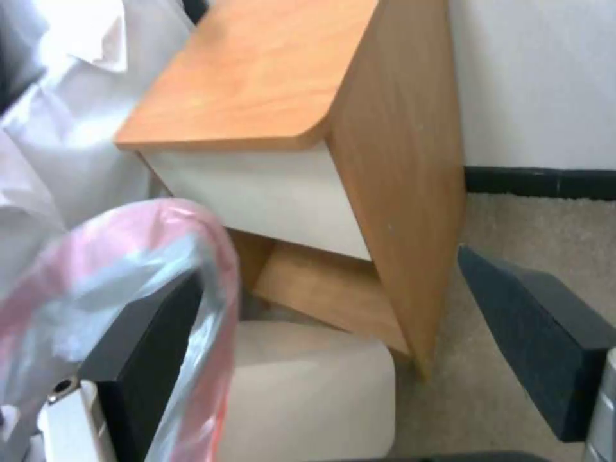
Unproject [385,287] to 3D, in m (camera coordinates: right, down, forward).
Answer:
(0.094, 0.054, 0.386)

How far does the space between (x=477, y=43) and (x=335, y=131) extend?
0.358 meters

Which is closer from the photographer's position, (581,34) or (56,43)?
(581,34)

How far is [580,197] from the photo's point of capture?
0.550 meters

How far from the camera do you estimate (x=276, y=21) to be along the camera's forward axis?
390mm

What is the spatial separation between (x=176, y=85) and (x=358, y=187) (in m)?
0.314

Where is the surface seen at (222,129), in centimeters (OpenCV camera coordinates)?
(-8.6, -7.4, 31.1)

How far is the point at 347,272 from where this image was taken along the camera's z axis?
62.0 cm

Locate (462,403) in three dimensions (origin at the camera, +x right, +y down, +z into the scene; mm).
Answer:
(247, 211, 499)

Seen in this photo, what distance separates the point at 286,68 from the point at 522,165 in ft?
1.628

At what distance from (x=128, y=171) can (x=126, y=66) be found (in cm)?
13.1

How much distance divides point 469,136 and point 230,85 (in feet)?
1.494

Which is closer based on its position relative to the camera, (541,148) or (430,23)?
(430,23)

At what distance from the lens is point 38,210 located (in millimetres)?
383

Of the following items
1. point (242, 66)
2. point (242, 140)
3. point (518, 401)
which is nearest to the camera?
point (242, 140)

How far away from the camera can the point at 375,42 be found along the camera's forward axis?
0.968 ft

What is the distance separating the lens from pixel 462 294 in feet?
1.898

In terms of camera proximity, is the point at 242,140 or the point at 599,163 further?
the point at 599,163

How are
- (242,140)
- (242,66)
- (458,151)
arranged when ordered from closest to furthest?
(242,140), (242,66), (458,151)

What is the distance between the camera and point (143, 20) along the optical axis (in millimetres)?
558

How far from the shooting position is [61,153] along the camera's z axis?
47.4cm

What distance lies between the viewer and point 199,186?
1.472 ft

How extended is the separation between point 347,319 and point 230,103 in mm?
364
